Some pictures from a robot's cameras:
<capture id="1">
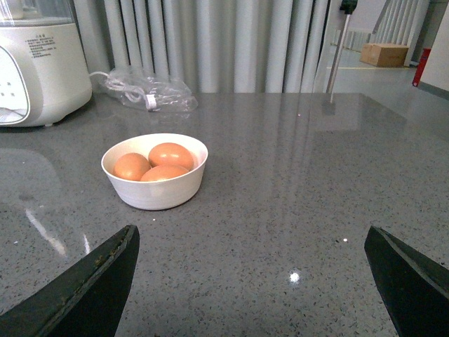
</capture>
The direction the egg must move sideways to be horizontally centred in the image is right.
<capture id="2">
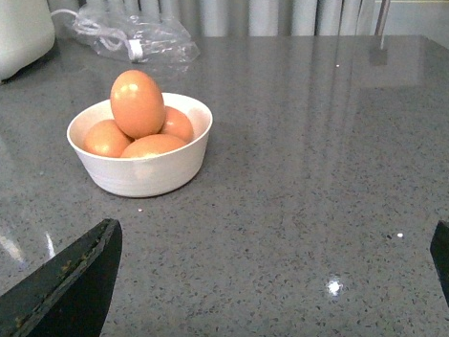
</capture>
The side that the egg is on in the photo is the left.
